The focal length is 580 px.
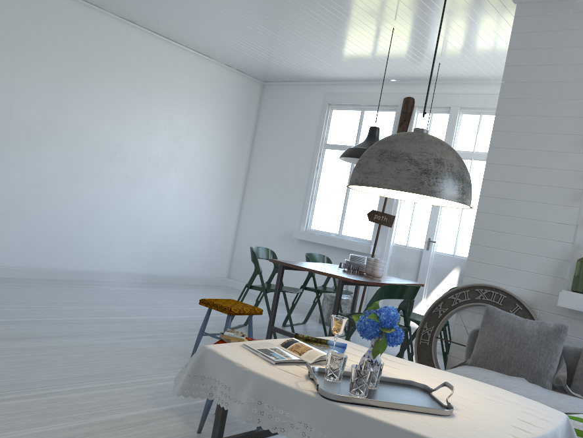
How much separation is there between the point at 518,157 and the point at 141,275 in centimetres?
592

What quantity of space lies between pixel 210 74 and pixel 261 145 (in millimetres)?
1520

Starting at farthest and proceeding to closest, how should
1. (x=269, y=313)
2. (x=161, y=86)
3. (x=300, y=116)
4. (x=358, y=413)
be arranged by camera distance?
(x=300, y=116)
(x=161, y=86)
(x=269, y=313)
(x=358, y=413)

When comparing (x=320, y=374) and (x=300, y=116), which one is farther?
(x=300, y=116)

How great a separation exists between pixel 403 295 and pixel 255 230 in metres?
5.18

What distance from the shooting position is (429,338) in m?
5.27

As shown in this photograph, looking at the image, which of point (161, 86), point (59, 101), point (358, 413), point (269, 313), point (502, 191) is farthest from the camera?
point (161, 86)

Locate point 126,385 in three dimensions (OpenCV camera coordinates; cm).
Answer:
(-118, 119, 415)

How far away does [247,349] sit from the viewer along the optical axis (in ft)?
9.35

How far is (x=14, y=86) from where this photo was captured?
7166 mm

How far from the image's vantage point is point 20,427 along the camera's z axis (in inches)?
125

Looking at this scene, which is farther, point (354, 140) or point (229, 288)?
point (229, 288)

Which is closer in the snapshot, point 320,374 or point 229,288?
point 320,374

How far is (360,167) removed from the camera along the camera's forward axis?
2.70 meters

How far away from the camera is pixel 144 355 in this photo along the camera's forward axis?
197 inches

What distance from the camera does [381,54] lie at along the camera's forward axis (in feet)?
24.9

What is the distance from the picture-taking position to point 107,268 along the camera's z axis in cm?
850

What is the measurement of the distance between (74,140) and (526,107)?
5656 millimetres

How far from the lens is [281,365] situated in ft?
8.85

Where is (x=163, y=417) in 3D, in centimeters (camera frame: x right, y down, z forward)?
(-81, 126, 367)

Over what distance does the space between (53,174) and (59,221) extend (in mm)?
641

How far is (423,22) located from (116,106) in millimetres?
4387

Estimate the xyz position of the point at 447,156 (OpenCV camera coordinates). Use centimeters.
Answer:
(69, -27, 259)
